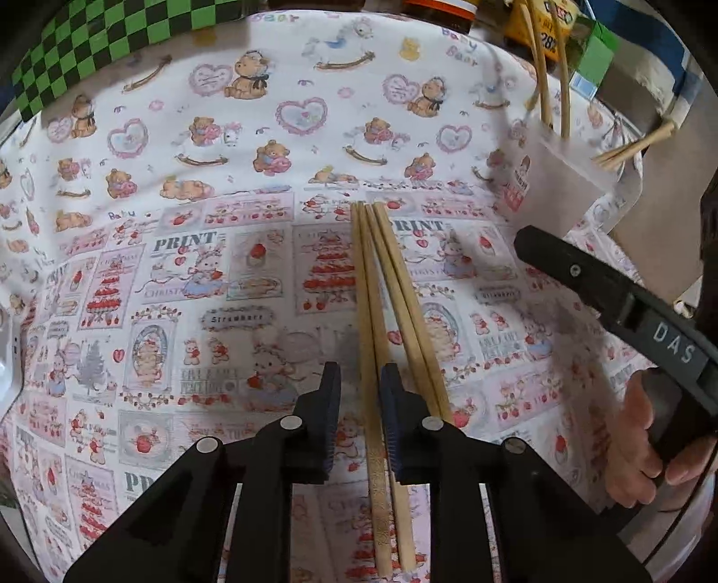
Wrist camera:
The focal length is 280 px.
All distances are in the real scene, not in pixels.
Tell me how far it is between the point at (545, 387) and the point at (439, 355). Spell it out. Eight centimetres.
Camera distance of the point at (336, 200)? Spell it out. Twenty-one centimetres.
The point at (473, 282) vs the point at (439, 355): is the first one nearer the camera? No.
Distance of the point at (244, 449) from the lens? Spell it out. Seven centimetres.
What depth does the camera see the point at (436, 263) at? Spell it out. Nineteen centimetres.
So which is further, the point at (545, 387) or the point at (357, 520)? The point at (545, 387).
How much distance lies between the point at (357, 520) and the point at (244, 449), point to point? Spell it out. Eight centimetres.
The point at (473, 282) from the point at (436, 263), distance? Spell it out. Three centimetres.
